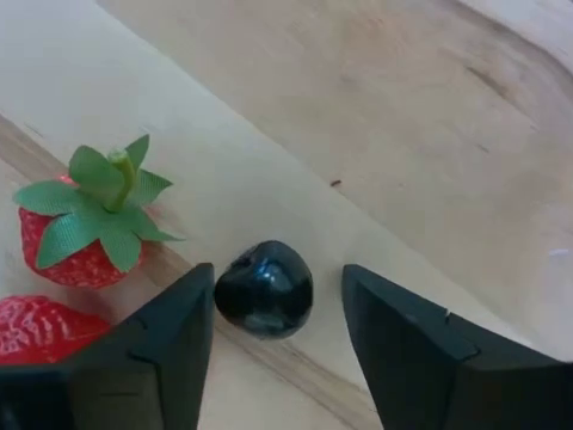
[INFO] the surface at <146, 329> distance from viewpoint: 6.5cm
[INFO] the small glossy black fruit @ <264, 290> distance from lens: 9.5cm
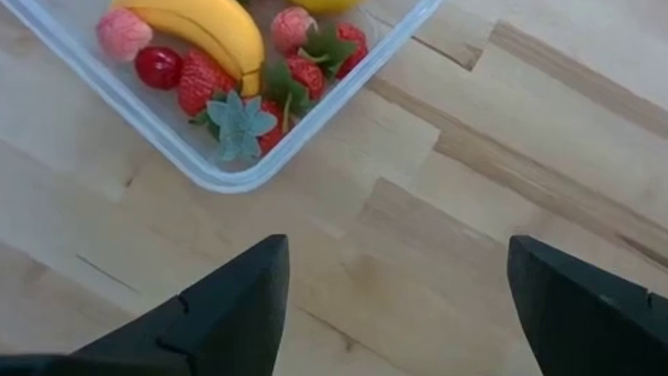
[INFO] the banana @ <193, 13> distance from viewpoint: 25.0cm
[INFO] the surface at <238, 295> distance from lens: 7.5cm
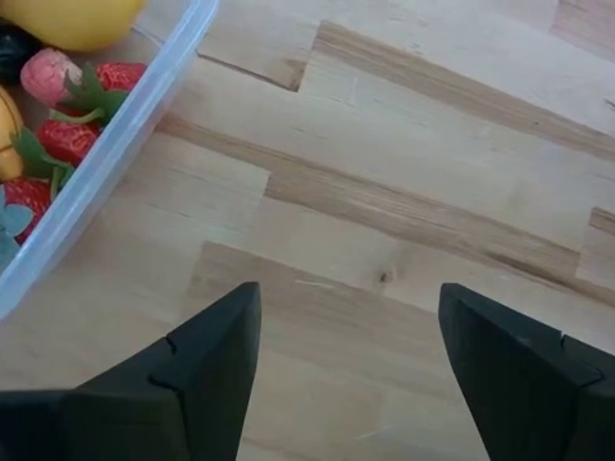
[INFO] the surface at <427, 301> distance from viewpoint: 22.5cm
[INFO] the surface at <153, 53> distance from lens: 21.3cm
